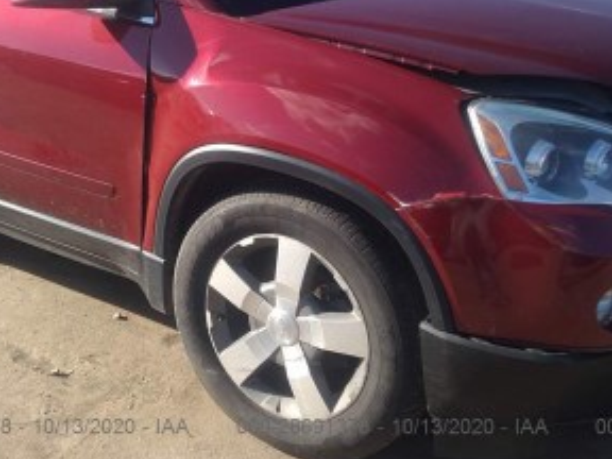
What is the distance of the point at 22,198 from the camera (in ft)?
11.3

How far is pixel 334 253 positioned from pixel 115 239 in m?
0.87

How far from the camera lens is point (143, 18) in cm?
297

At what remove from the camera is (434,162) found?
253cm

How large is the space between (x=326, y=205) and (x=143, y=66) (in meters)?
0.71

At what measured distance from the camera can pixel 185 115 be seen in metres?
2.90

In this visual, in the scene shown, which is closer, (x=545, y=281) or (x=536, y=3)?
(x=545, y=281)

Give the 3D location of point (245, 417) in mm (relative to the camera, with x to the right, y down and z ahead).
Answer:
(-183, 559, 3091)

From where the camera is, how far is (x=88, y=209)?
129 inches

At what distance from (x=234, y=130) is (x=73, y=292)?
152 centimetres

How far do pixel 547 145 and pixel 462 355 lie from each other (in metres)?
0.56

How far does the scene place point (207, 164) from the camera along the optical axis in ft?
9.46

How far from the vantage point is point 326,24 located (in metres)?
2.84

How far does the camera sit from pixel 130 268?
327 cm

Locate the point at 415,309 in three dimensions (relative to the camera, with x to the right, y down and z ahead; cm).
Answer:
(28, 20, 271)

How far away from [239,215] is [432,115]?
2.11 ft

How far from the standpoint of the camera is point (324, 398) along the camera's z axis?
292cm

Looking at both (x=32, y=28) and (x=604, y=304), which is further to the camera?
(x=32, y=28)

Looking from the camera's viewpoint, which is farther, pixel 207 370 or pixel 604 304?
pixel 207 370

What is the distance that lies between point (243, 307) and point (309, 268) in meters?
0.26

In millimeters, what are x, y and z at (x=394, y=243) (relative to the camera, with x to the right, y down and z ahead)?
(227, 34, 2696)
